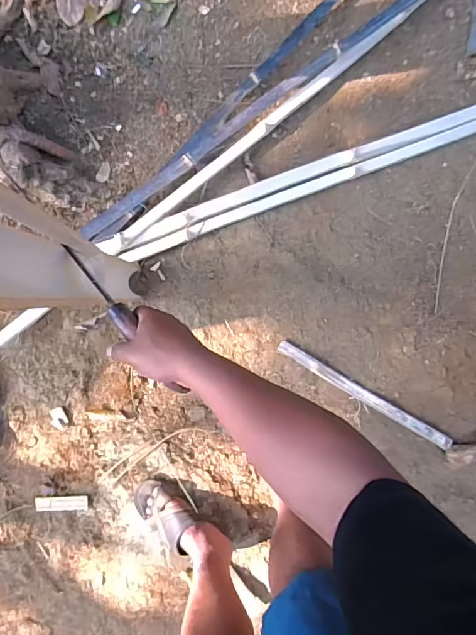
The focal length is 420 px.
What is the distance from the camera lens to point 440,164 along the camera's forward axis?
1.096 meters

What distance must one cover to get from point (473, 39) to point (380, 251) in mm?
580

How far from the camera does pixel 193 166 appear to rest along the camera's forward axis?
1.037 metres

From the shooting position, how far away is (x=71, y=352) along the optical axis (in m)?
1.049

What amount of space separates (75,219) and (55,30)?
0.473 metres

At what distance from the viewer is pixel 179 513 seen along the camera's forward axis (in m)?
1.020

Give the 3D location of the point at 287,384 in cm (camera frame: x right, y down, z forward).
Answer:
(12.5, 17.0, 107.7)

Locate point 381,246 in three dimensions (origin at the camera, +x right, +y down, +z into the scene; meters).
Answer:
(0.363, -0.179, 1.073)

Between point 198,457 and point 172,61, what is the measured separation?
1.004 m

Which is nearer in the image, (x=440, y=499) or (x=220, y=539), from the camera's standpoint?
(x=220, y=539)

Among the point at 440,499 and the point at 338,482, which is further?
the point at 440,499

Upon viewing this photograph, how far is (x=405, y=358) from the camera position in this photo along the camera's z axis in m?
1.074

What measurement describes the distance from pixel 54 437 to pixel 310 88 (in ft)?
3.540

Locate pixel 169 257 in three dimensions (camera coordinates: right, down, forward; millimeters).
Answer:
(-172, -152, 1071)

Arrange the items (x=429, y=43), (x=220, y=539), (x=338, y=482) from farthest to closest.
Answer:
(x=429, y=43) → (x=220, y=539) → (x=338, y=482)

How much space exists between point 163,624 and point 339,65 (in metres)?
1.481

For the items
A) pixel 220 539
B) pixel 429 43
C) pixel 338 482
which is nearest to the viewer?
pixel 338 482

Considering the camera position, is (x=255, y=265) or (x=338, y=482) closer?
(x=338, y=482)

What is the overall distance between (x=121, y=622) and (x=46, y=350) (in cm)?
72.0

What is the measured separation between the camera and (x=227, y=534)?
1065mm

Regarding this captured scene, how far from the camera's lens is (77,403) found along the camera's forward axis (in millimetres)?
1052

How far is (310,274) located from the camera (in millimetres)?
1069

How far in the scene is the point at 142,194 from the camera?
103.3 cm
